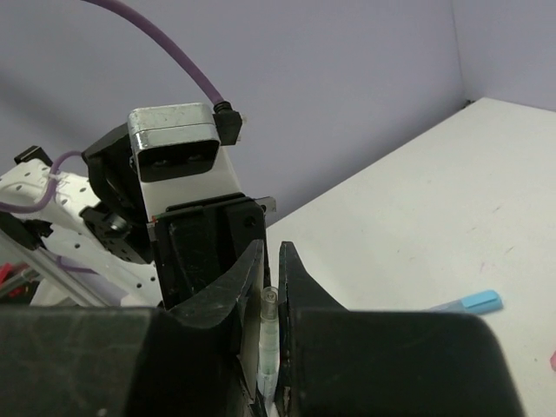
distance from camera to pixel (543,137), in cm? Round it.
62 centimeters
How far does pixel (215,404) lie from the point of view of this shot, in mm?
56 millimeters
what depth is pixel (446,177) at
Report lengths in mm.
644 millimeters
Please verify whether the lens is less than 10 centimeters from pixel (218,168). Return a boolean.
false
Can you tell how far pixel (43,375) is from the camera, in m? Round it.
0.03 meters
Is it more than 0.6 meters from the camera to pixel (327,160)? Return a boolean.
true
